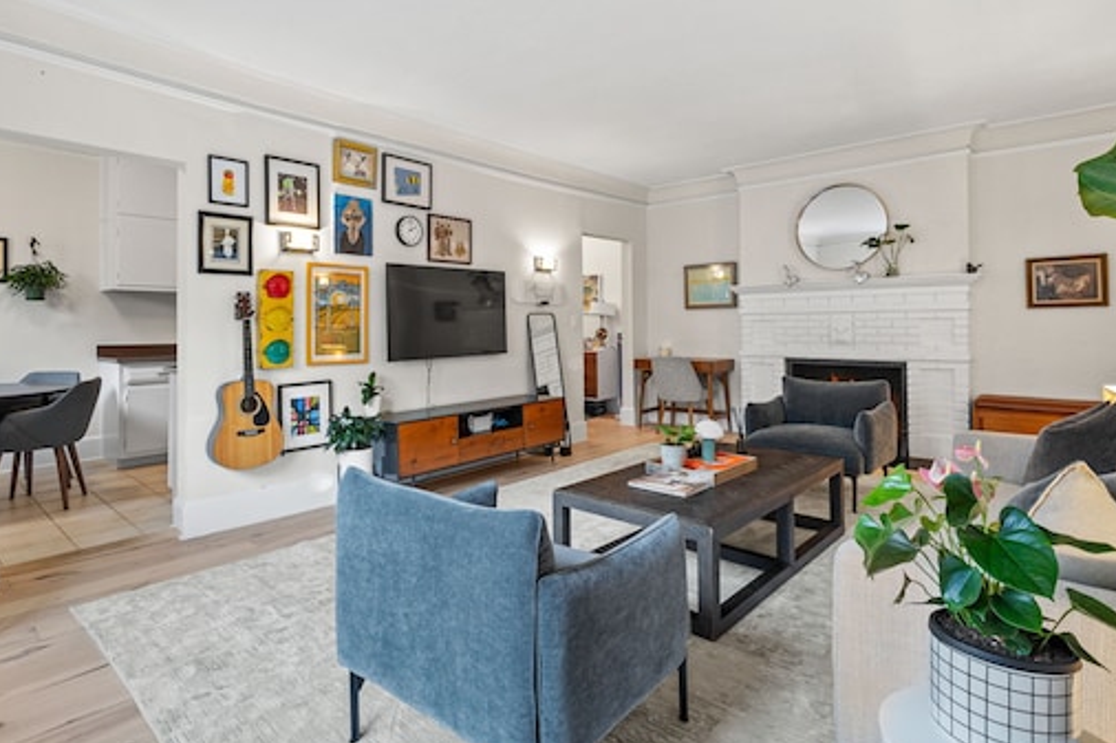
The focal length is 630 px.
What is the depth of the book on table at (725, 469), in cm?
303.6
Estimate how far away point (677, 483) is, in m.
2.779
